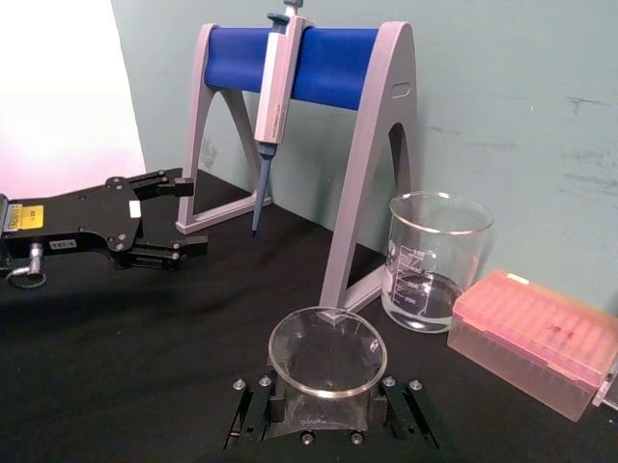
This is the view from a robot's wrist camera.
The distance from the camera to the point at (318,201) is 57.7 cm.
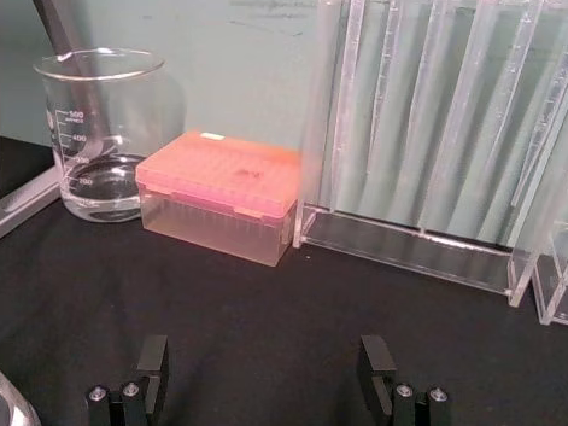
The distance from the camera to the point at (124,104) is 32.4 cm.
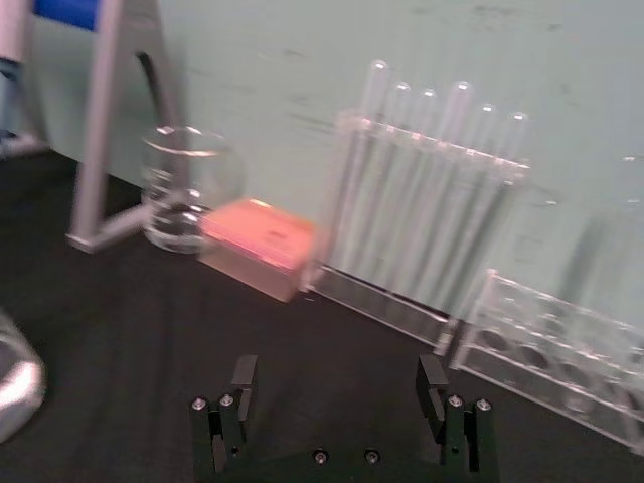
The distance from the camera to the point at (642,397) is 35.3 cm.
